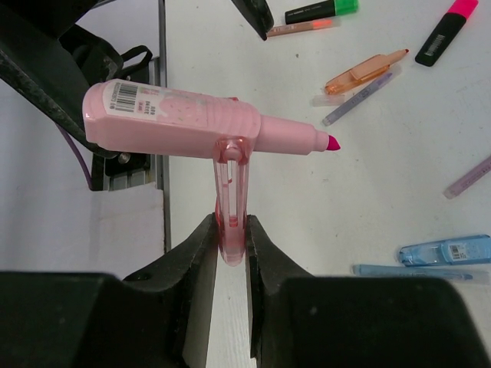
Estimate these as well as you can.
[request] Longest visible extent of the orange-capped highlighter? A rough figure will do.
[reply] Approx. 0.11 m
[request] Could you work out the distance between the translucent orange pen at pixel <321, 23> and the purple pen at pixel <466, 182>? A rough figure will do.
[reply] Approx. 0.29 m
[request] how far is the translucent pink clip at pixel <232, 152> from the orange-capped highlighter at pixel <374, 67> in real life
A rough figure will do.
[reply] Approx. 0.37 m
[request] At what distance from the camera does the orange-capped highlighter appear? A rough figure will do.
[reply] Approx. 0.38 m
